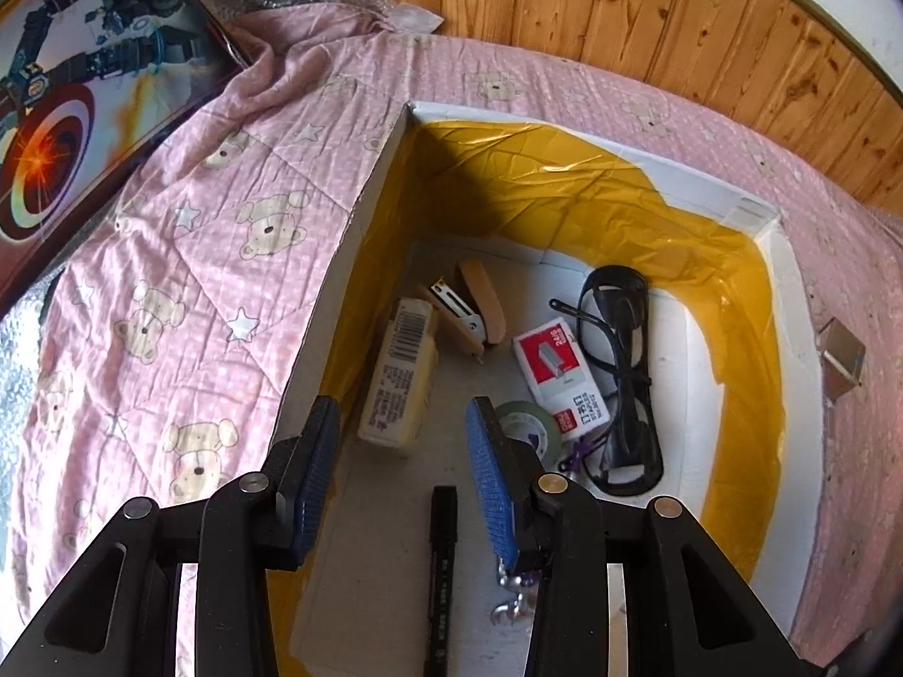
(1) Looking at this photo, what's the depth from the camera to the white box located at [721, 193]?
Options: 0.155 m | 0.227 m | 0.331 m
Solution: 0.155 m
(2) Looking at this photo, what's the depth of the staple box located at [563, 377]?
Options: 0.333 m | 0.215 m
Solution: 0.215 m
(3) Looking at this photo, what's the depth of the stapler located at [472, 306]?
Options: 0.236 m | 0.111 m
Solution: 0.236 m
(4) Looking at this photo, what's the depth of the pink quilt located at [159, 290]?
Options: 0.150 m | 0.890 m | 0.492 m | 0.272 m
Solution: 0.272 m
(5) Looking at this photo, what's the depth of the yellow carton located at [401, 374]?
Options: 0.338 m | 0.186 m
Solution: 0.186 m
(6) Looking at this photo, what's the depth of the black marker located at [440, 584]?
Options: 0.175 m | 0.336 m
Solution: 0.175 m
